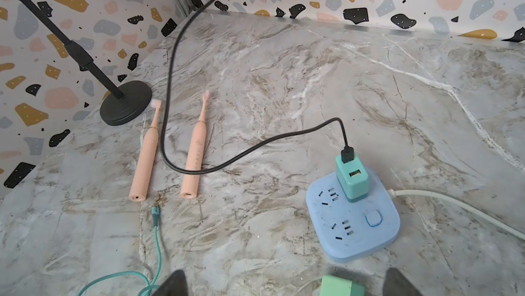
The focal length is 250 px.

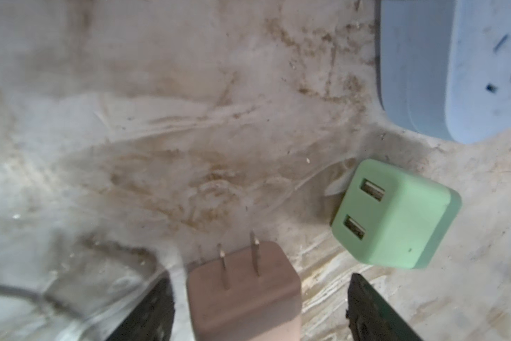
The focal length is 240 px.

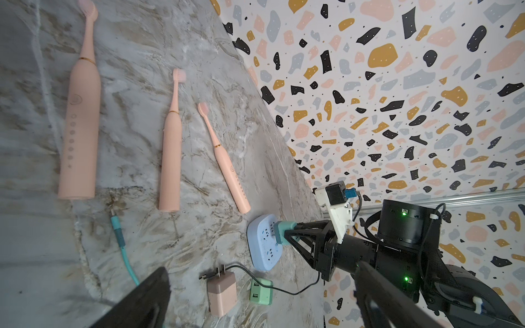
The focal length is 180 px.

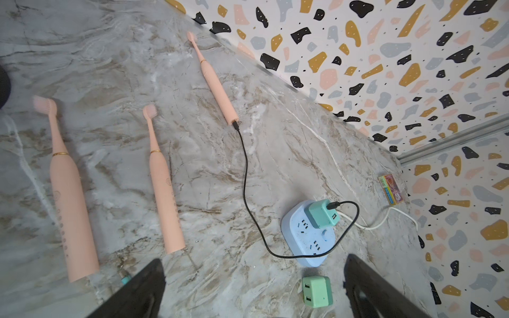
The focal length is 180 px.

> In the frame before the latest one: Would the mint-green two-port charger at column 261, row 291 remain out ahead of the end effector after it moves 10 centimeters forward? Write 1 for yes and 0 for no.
1
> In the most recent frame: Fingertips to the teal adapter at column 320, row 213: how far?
approx. 24.9 centimeters
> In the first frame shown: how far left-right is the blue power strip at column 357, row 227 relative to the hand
right by 8.0 centimeters
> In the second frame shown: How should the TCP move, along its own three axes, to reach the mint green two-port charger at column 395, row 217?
right by 5.5 centimeters / up by 2.4 centimeters / forward by 1.2 centimeters
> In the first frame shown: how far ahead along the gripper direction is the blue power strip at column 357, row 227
approx. 15.7 centimeters
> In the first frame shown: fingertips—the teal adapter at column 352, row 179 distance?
approx. 19.3 centimeters
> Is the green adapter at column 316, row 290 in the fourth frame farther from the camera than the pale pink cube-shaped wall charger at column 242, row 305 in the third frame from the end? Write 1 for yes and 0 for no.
1
